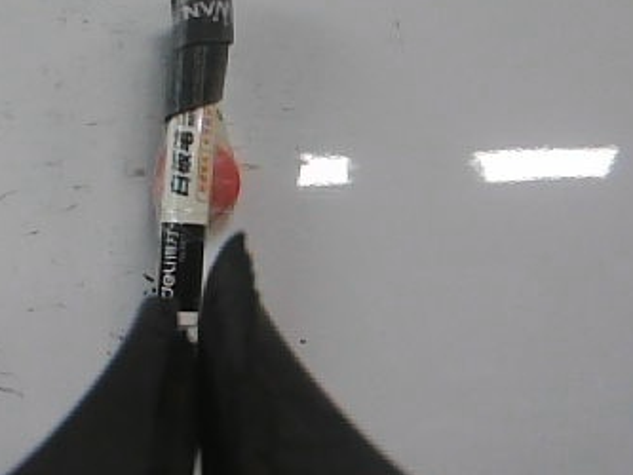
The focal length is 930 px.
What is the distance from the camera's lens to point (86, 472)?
7.8 centimetres

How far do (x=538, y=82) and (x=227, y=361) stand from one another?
25.8cm

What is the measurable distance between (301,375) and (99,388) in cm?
2.1

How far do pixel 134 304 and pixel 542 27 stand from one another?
0.569 feet

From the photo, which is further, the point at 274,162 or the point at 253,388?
the point at 274,162

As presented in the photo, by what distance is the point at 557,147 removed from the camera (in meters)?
0.336

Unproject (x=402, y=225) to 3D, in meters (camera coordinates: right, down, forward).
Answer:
(0.029, -0.005, 0.331)

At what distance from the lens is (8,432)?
32.0cm

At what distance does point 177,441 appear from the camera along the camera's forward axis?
97 millimetres

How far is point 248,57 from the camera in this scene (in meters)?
0.325

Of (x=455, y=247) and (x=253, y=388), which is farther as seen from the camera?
(x=455, y=247)

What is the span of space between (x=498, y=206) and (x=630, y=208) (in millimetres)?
44

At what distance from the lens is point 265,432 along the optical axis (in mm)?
88

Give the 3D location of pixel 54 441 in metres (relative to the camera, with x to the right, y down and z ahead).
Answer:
(-0.024, 0.019, 0.085)

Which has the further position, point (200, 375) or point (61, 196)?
point (61, 196)

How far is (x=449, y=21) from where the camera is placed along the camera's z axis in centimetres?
33.2

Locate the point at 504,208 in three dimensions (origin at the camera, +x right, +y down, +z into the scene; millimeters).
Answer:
(65, -11, 335)

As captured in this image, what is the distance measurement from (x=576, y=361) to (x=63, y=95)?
199mm

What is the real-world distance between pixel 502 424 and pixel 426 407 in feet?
0.085

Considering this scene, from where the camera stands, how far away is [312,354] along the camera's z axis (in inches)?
12.98

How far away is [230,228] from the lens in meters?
0.326
